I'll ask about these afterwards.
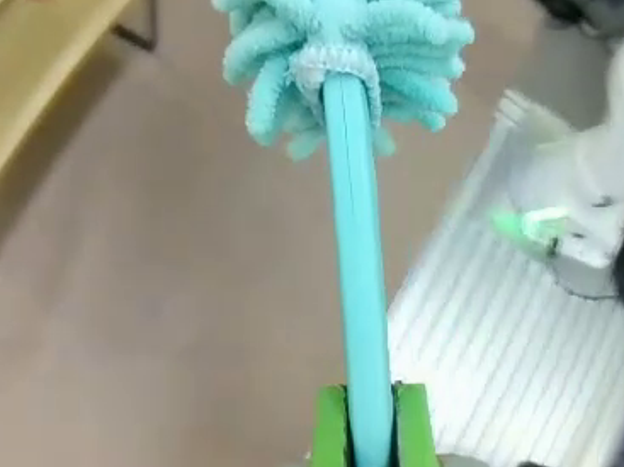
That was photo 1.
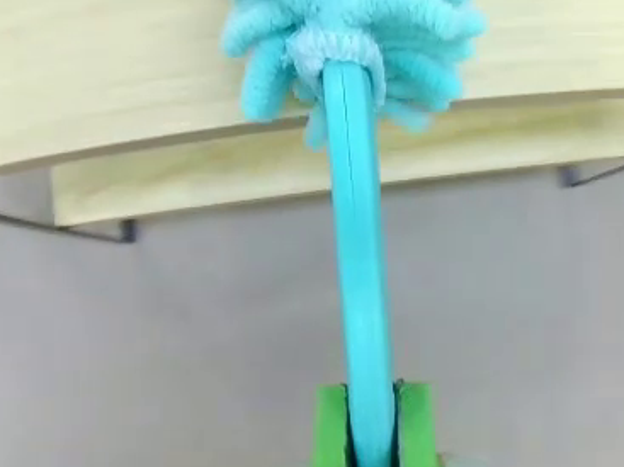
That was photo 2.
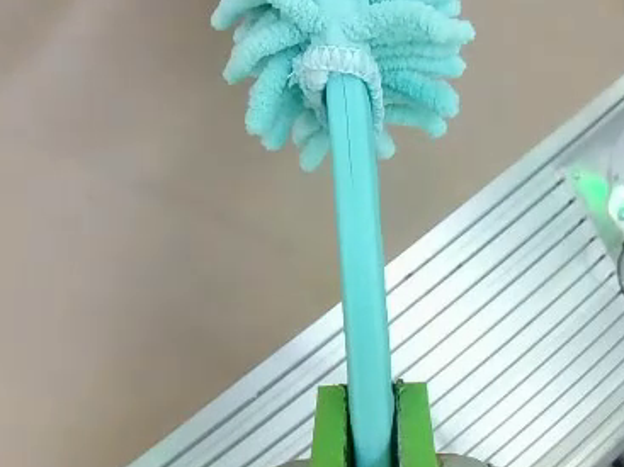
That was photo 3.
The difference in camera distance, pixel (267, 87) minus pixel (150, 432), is -14.3 in.
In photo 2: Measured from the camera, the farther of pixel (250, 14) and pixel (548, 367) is pixel (548, 367).
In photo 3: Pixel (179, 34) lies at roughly 18.4 in from the camera.
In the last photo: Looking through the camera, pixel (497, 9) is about 20.4 in away.
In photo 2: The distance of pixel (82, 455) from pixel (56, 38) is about 17.3 in.
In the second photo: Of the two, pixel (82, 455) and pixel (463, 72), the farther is pixel (82, 455).
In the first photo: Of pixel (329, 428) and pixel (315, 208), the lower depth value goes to pixel (329, 428).
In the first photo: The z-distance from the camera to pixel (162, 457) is 24.6 in.
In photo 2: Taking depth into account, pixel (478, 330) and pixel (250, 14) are 17.2 in apart.
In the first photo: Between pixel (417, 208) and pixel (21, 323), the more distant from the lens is pixel (417, 208).
